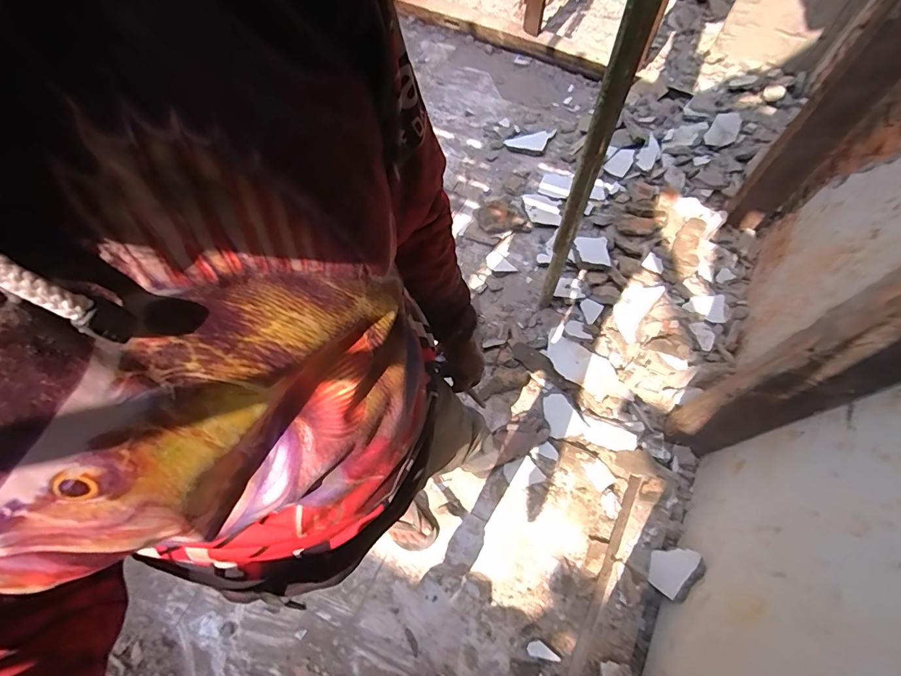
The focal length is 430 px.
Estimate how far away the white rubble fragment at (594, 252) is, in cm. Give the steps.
Opposite edges: (573, 251), (608, 251)
Physical span ≈ 11.6 cm
Span in pixels = 608 - 573 = 35 px
Depth = focal length * physical span / span in pixels = 430 * 11.6 / 35 = 142.5 cm
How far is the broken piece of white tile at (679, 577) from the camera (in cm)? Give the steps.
Opposite edges: (647, 574), (702, 574)
Physical span ≈ 12.5 cm
Span in pixels = 702 - 647 = 55 px
Depth = focal length * physical span / span in pixels = 430 * 12.5 / 55 = 97.7 cm
